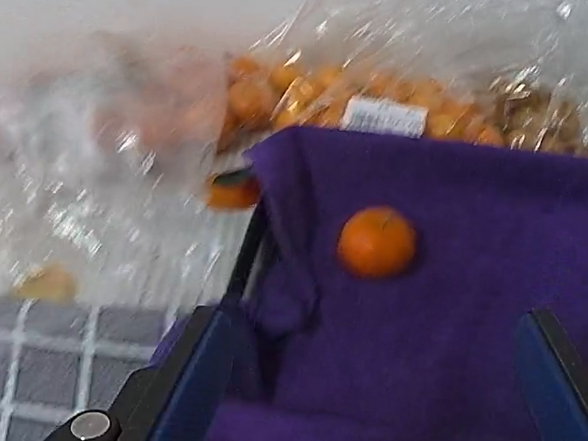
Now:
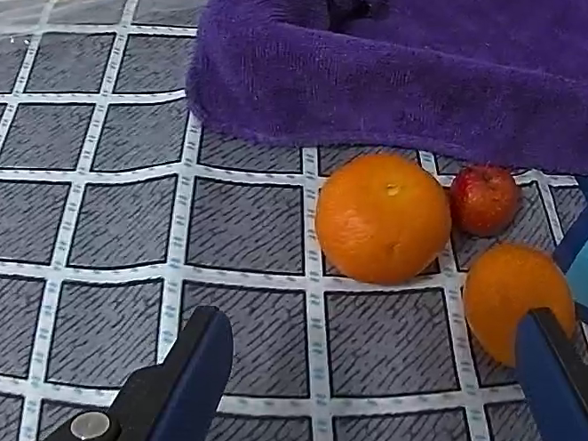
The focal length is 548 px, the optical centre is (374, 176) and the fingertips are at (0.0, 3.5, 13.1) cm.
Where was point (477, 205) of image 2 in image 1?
out of view
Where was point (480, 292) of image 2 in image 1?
out of view
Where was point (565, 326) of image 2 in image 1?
out of view
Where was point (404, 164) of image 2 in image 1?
out of view
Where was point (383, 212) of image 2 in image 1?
out of view
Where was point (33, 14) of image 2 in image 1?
[11, 317]
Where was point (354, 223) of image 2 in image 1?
out of view
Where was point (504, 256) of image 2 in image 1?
out of view
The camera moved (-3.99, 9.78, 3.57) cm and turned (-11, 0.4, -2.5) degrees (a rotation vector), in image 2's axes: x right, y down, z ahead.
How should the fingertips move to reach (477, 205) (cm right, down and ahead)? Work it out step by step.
Same point in image 1: out of view, so can't triangulate
Depth by eye ≈ 17.1 cm
Right of the camera = (x - centre x) · depth / focal length = (477 - 374) · 17.1 / 548 = 3.2 cm
Down from the camera = (y - centre y) · depth / focal length = (205 - 176) · 17.1 / 548 = 0.9 cm
Offset = (right, down, depth) - fingertips = (3.2, 0.9, 17.1) - (0.0, 3.5, 13.1) = (3.2, -2.6, 4.0) cm
Between the fingers? no
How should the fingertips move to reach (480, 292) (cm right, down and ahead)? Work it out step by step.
Same point in image 1: out of view, so can't triangulate
Depth by eye ≈ 14.7 cm
Right of the camera ≈ 3.0 cm
Down from the camera ≈ 3.2 cm
Offset = (right, down, depth) - fingertips = (3.0, 3.2, 14.7) - (0.0, 3.5, 13.1) = (3.0, -0.3, 1.6) cm
Between the fingers? no
